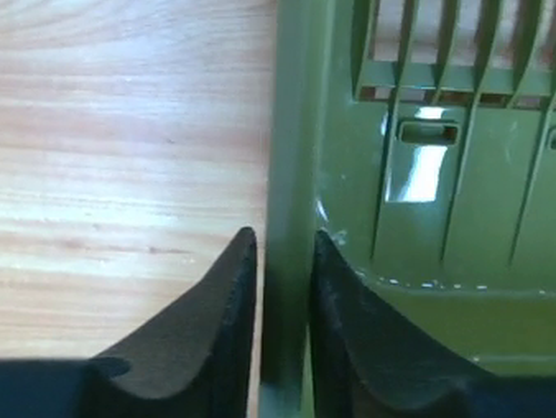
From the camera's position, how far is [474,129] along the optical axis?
0.886ft

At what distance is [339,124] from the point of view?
268 millimetres

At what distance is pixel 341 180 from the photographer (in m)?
0.280

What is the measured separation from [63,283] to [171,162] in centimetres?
8.6

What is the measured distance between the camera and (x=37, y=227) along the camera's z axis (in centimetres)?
30.3

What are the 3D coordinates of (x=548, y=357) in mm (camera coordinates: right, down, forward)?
(118, 65, 282)

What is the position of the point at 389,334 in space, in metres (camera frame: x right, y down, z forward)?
(0.015, 0.017, 0.089)

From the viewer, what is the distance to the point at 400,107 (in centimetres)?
26.6

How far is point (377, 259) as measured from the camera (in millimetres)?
298

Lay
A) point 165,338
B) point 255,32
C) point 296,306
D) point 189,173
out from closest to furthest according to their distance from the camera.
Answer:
point 165,338
point 296,306
point 255,32
point 189,173

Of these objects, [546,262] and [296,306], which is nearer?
[296,306]

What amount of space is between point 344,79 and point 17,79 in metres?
0.137

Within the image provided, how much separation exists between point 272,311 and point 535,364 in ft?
0.641

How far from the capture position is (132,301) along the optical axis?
325 mm

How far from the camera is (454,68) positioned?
261 millimetres

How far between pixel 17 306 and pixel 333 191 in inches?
6.65

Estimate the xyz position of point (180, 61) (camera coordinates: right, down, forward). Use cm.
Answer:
(-4.1, -6.2, 26.7)

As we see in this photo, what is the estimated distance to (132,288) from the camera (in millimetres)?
321

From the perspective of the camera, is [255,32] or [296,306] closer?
[296,306]

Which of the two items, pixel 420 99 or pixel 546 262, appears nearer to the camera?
pixel 420 99

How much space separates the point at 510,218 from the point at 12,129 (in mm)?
224

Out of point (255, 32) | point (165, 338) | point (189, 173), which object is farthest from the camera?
point (189, 173)

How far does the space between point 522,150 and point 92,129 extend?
7.36 inches
